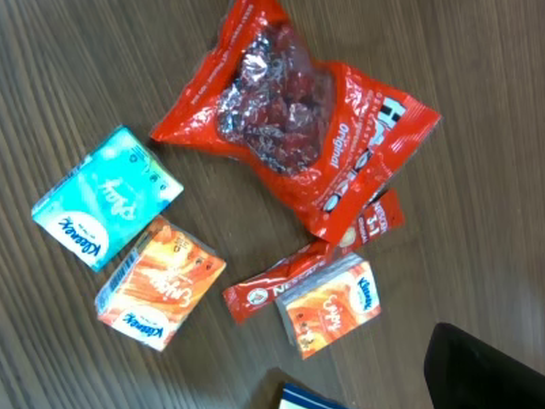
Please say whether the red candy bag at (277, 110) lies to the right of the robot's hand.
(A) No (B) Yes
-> B
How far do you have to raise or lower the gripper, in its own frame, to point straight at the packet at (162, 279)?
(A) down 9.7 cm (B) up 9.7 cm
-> A
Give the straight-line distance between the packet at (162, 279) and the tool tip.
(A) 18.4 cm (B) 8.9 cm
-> A
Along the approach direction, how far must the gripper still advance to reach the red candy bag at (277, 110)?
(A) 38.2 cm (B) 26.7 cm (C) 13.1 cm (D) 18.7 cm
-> D
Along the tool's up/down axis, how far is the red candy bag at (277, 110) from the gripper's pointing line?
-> up 0.1 cm
